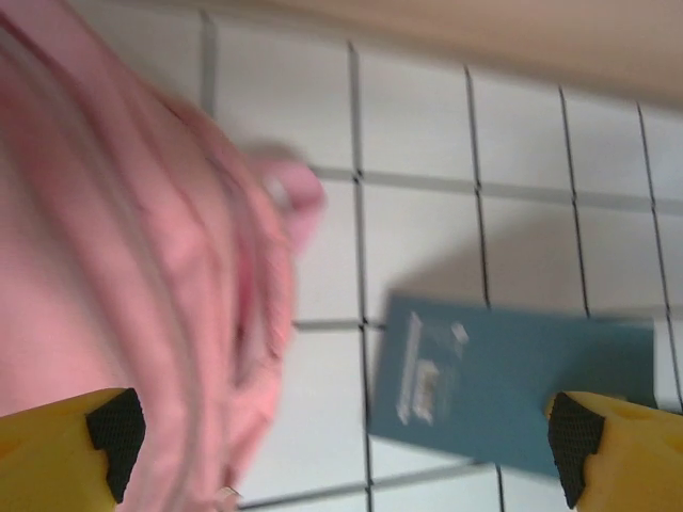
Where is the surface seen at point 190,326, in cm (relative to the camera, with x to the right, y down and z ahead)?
(-6.8, 3.1, 19.2)

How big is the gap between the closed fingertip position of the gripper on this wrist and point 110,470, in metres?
0.05

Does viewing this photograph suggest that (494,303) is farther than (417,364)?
Yes

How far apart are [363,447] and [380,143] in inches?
8.01

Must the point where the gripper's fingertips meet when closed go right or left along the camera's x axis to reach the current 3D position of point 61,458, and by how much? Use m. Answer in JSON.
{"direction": "left", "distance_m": 0.047}

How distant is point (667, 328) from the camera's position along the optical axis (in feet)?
1.23

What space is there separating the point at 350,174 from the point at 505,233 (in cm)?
13.2

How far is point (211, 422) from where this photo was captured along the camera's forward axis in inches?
7.88

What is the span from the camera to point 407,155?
30.5 cm

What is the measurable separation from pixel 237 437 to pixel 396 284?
0.450ft

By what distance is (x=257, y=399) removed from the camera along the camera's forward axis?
219 millimetres

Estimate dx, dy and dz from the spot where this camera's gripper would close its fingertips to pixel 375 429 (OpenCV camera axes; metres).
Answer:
(0.021, 0.073, 0.169)

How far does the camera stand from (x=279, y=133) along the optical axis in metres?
0.27

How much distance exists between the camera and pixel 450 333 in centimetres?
26.0

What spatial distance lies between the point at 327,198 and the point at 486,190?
0.13 m

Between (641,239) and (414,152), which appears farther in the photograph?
(641,239)

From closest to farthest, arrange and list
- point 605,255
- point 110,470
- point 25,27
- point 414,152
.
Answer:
point 110,470 < point 25,27 < point 414,152 < point 605,255

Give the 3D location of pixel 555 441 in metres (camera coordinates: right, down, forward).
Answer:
(0.048, 0.041, 0.093)

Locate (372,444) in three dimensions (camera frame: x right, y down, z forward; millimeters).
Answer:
(21, 118, 266)

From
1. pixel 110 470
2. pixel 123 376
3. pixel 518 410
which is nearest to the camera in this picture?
pixel 110 470

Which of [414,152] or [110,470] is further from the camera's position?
[414,152]

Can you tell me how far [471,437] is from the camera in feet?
0.79

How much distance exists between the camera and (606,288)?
1.166 ft

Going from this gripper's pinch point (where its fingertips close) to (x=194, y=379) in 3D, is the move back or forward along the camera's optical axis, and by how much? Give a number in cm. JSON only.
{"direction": "forward", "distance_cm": 9.8}

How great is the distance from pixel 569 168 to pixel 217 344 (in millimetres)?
325

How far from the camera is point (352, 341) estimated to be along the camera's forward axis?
271mm

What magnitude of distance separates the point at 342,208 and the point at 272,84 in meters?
0.09
